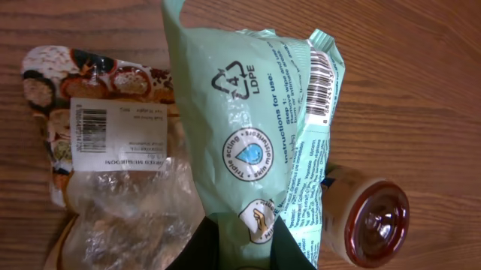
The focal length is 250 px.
Scanning the image left to right, which of the mint-green packet near (258, 79) or the barcode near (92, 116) would the arm reach last? -> the mint-green packet
If the mint-green packet near (258, 79) were exchanged with the barcode, would the mint-green packet near (258, 79) have to travel rightward in the camera's view? -> no
If a radar at the camera scanned the scene, which of the barcode or the mint-green packet near (258, 79) would give the shorter echo delay? -> the mint-green packet
With depth measured from the camera, does `depth(the barcode) > depth(the mint-green packet near (258, 79))` hold? -> yes
